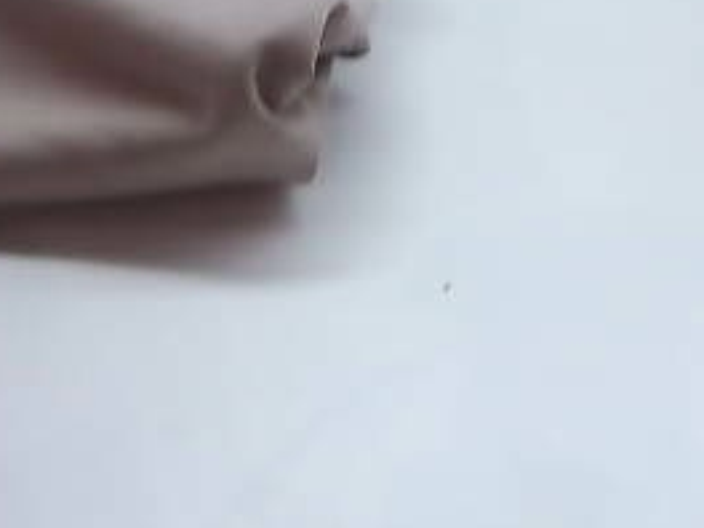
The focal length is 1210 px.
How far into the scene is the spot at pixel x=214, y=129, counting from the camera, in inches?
12.6
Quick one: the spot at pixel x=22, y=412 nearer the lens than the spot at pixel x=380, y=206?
yes
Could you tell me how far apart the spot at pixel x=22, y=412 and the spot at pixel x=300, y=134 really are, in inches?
3.8
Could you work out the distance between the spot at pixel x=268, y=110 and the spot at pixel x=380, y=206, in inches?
1.9
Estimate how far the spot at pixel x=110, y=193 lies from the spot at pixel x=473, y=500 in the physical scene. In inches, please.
5.2
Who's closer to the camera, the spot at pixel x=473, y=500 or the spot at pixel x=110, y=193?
spot at pixel x=473, y=500
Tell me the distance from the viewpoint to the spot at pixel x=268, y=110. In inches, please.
12.7
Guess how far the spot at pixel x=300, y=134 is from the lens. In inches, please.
13.0
